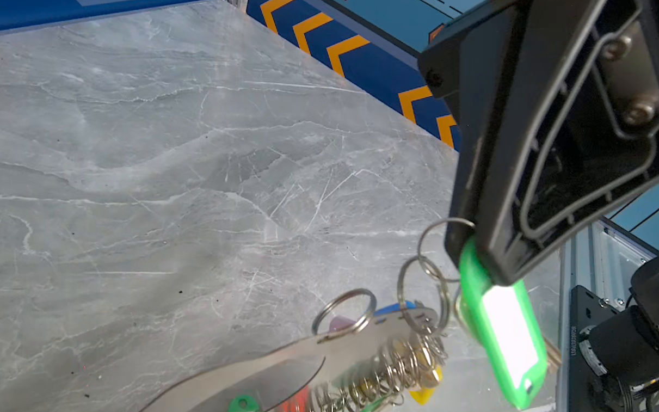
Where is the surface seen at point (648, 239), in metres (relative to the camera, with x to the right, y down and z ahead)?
(0.517, 0.054, 0.624)

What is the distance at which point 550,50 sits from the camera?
0.10 m

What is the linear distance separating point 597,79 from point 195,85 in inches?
18.50

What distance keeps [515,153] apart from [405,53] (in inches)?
24.82

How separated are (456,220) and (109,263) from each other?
28.0 cm

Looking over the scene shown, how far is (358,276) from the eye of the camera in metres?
0.37

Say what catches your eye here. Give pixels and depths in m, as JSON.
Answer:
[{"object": "green-tagged key", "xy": [506, 337], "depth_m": 0.099}]

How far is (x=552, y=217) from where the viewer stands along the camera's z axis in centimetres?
10.5

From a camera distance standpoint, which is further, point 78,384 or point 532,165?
point 78,384

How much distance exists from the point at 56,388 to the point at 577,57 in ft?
0.97

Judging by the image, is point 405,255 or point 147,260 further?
point 405,255

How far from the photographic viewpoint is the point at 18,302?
9.35 inches

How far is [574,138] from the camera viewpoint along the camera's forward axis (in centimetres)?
12.6

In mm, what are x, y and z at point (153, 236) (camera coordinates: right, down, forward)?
(-155, 26, 312)

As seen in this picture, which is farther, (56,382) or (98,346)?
(98,346)

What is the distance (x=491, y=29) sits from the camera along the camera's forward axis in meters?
0.13

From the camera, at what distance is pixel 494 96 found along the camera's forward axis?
115mm

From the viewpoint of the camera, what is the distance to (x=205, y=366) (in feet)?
0.84
